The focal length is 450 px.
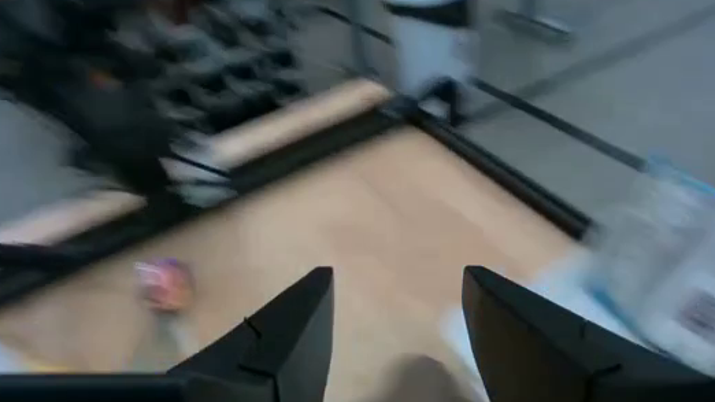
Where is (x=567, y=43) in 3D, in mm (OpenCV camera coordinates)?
(1290, -966, 2714)

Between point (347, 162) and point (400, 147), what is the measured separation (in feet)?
0.256

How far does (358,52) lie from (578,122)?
4.268 feet

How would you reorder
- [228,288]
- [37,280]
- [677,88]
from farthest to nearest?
[677,88] > [37,280] > [228,288]

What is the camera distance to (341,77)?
2.851 metres

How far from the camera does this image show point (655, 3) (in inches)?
113.28

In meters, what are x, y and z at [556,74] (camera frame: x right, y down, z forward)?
(1.107, -0.699, 2.457)

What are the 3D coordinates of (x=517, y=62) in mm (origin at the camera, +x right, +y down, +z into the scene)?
(952, -825, 2643)

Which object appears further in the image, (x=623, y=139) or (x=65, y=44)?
(x=623, y=139)

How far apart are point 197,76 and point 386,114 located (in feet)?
5.532

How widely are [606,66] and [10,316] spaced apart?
2.743 meters

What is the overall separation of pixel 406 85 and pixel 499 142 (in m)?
0.588

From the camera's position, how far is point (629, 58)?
95.53 inches

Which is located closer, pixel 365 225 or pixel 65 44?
pixel 65 44

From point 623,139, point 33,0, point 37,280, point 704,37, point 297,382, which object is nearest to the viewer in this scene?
point 297,382

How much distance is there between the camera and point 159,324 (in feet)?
1.496

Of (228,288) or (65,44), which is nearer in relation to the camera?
(65,44)

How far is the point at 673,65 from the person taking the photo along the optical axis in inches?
90.14

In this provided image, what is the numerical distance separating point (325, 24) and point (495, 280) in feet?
12.922

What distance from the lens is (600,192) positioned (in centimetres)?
168.6

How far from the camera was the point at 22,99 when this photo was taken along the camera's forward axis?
0.332 metres

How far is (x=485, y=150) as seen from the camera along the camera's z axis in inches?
21.90

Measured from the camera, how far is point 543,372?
6.9 centimetres
